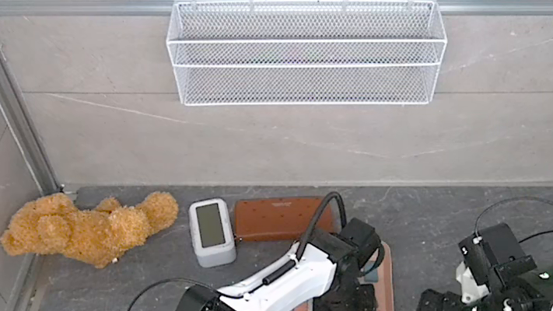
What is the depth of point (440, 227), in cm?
116.6
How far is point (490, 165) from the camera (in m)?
1.23
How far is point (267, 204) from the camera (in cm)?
117.4
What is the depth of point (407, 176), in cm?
126.4
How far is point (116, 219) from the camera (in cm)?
96.8
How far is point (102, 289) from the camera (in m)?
1.07
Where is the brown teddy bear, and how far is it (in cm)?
(100, 235), 100.8 cm
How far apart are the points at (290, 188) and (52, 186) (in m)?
0.52
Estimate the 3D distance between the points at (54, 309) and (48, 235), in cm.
14.8
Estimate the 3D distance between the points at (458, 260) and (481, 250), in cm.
43.4
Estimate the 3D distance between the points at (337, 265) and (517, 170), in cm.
68.2
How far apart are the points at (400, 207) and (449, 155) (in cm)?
15.4
